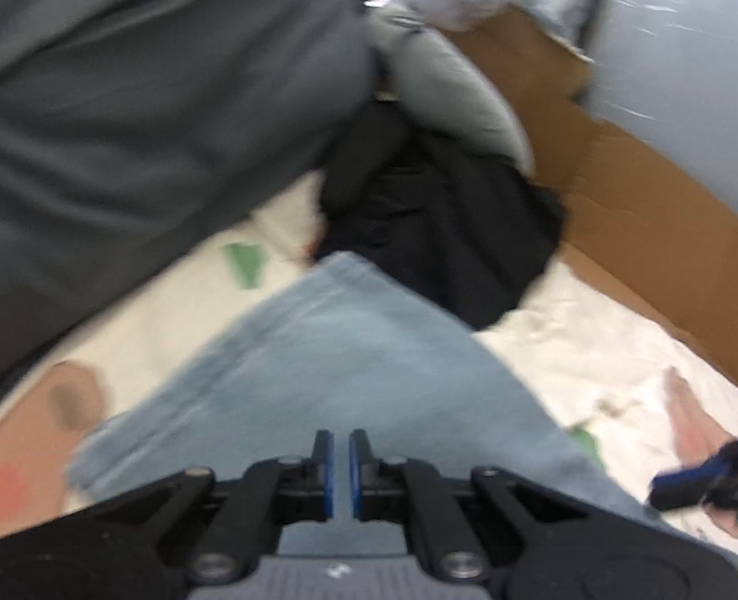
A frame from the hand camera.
the depth at pixel [530, 19]? Roughly is fine. Reply in plain English.
Around 49 cm.

the depth at pixel [607, 80]? Roughly is fine. Reply in plain English.
Around 53 cm.

the depth at pixel [305, 492]? Roughly is fine. Reply in plain English.
Around 9 cm.

the depth at pixel [388, 154]? Roughly is fine. Reply in plain English.
Around 40 cm.

the depth at pixel [444, 259]? Roughly is fine. Reply in plain English.
Around 37 cm.

the depth at pixel [331, 420]? Roughly is fine. Reply in plain English.
Around 20 cm.

